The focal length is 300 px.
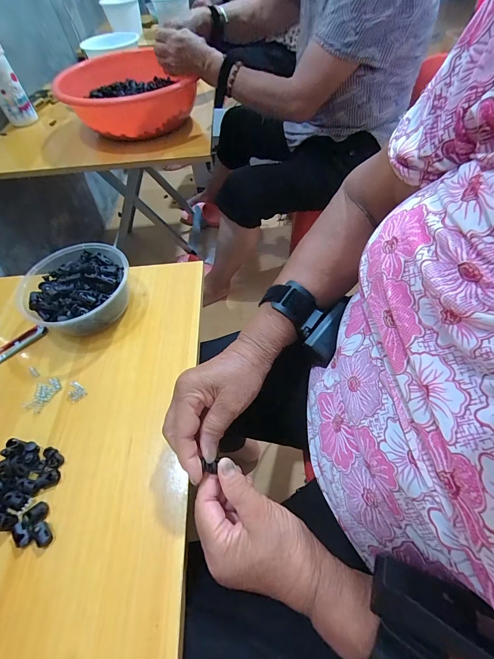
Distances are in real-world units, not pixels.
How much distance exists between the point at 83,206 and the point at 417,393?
1373mm

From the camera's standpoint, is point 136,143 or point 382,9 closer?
point 382,9

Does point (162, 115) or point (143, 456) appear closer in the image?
point (143, 456)

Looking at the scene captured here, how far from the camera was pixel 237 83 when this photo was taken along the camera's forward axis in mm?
653

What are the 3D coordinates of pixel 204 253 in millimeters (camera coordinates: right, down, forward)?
(-168, -302, 1198)

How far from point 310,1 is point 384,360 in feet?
2.860

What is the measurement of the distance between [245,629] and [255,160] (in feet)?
3.975

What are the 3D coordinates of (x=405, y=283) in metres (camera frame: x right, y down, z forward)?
(0.097, -0.028, 0.185)

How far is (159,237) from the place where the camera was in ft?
4.604

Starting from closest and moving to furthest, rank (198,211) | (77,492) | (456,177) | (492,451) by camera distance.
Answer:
(492,451)
(456,177)
(77,492)
(198,211)

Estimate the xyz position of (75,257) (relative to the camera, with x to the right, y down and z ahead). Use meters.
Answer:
(-0.244, -0.103, 0.431)

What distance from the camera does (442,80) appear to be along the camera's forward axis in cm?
19.7

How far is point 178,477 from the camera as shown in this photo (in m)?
0.308

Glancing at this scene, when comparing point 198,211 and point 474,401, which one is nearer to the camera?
point 474,401

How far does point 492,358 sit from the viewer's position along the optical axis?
0.145 meters

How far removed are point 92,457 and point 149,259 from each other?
1.256 m

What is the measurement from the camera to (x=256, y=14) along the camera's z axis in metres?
0.770

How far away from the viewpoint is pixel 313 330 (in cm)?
31.3

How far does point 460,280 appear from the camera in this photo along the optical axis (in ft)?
0.522

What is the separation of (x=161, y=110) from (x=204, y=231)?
63.8 centimetres

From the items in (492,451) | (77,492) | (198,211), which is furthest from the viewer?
(198,211)

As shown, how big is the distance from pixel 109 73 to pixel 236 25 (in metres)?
0.353

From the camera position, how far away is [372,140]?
73.7 centimetres
